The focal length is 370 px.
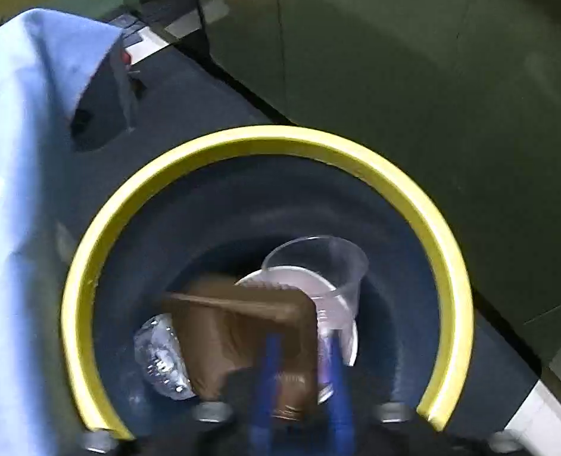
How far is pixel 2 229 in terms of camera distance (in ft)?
0.536

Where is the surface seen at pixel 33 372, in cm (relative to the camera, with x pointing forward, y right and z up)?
(13.4, -11.8, -6.5)

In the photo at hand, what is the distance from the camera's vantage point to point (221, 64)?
3.704 ft

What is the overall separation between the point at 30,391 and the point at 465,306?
221mm

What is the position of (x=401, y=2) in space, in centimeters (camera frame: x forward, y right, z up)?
(45.1, 17.3, 34.0)

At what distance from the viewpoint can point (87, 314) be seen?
0.192 metres

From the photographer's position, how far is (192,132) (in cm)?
112.6

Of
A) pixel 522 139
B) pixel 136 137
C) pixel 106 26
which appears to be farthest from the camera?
pixel 136 137

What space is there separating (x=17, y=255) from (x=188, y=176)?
12.2cm

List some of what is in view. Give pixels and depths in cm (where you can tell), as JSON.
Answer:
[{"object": "brown ribbed plastic tray", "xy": [239, 338], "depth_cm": 15.0}, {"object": "white lid", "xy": [346, 338]}, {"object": "green cabinets", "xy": [424, 40], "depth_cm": 47.0}, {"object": "clear plastic cup", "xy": [323, 267]}]

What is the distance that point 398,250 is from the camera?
22.7 cm

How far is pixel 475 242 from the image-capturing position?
660 millimetres

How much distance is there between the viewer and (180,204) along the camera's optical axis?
0.245 meters

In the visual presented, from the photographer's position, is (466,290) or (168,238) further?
(168,238)

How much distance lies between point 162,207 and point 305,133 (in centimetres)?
10.6

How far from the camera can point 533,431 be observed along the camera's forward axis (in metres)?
0.646

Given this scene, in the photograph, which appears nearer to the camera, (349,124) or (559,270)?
(559,270)

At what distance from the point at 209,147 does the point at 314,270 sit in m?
0.130
